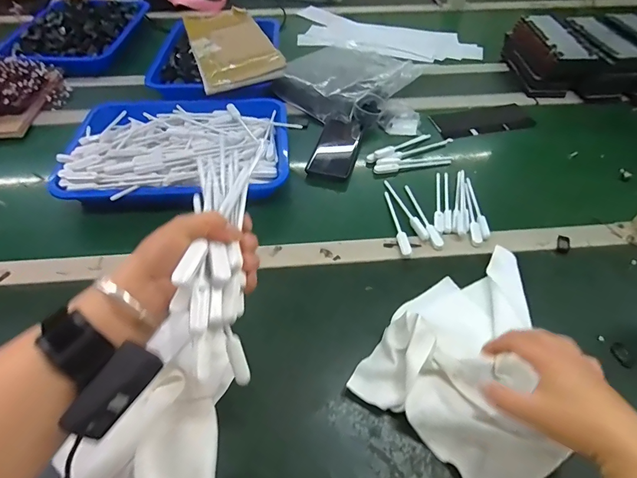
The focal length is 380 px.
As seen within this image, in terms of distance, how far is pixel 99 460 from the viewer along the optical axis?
0.360 m

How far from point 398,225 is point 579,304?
0.255 metres

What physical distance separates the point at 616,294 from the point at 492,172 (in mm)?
289

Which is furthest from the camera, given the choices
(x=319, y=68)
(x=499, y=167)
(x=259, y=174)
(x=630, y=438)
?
(x=319, y=68)

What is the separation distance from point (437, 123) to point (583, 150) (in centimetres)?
27.1

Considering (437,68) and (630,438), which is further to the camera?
(437,68)

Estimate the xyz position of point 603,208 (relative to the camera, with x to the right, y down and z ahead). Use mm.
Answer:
(486, -52, 649)

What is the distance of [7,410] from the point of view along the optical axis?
0.832ft

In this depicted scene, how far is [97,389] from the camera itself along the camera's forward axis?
0.264 metres

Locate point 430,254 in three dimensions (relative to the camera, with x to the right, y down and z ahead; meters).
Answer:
(0.160, 0.021, 0.543)

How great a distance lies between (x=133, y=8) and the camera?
104.5cm

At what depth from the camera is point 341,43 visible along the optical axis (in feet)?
3.295

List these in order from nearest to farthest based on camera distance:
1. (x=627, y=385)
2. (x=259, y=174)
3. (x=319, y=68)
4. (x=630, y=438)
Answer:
1. (x=630, y=438)
2. (x=627, y=385)
3. (x=259, y=174)
4. (x=319, y=68)

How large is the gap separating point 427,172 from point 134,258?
0.515 m

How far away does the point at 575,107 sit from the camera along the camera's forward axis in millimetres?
815

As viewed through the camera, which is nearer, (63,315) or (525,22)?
(63,315)

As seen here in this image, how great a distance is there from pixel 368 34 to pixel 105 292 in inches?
39.73

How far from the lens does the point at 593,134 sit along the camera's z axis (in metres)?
0.742

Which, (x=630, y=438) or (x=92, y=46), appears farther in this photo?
(x=92, y=46)

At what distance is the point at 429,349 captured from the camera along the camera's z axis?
391 mm

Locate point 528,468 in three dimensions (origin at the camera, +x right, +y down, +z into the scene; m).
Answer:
(0.199, 0.218, 0.362)

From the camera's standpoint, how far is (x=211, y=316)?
0.305 m

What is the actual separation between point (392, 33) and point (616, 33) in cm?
51.3
